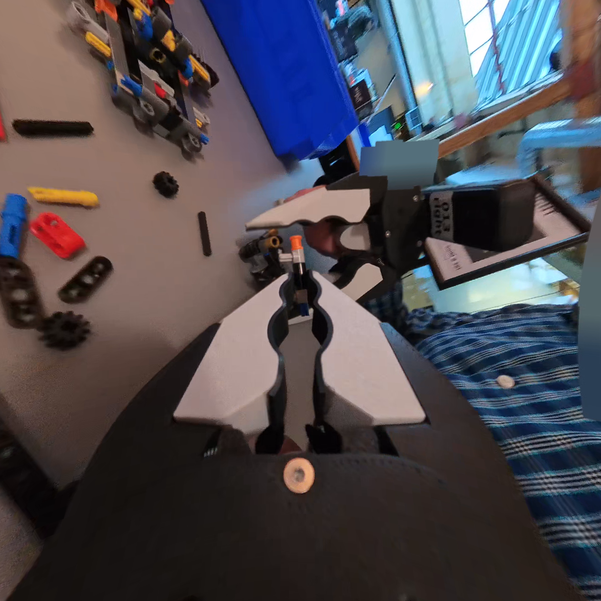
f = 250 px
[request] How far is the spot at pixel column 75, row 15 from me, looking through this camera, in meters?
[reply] 0.124 m from the camera.
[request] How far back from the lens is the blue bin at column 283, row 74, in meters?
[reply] It's roughly 0.284 m from the lens.
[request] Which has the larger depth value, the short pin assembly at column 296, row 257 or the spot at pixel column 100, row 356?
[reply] The short pin assembly at column 296, row 257, I'd say.
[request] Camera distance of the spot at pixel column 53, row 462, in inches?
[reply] About 3.1 in from the camera.
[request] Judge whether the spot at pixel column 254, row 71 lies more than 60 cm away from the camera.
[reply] no
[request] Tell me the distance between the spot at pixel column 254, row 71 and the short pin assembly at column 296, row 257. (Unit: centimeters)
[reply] About 28.3 cm, straight-line.
